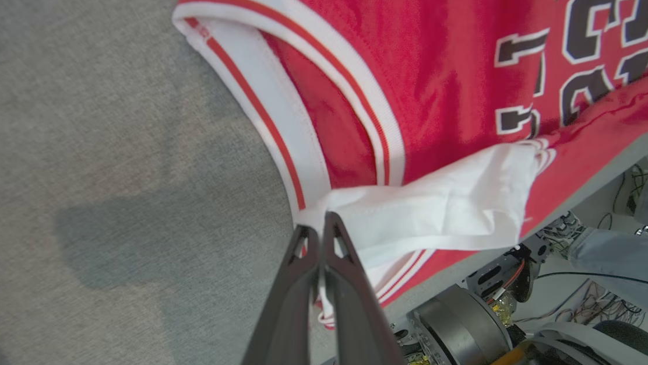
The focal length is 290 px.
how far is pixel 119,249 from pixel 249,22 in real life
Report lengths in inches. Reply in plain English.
A string stretched from pixel 249,22 to pixel 119,249 would measure 4.5 in.
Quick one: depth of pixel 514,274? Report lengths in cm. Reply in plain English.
From the viewpoint of this photo, pixel 514,274 is 58.9 cm away.
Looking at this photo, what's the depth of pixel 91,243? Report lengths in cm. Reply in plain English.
The distance between the lens and pixel 91,243 is 12.3 cm.
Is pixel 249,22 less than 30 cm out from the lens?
Yes
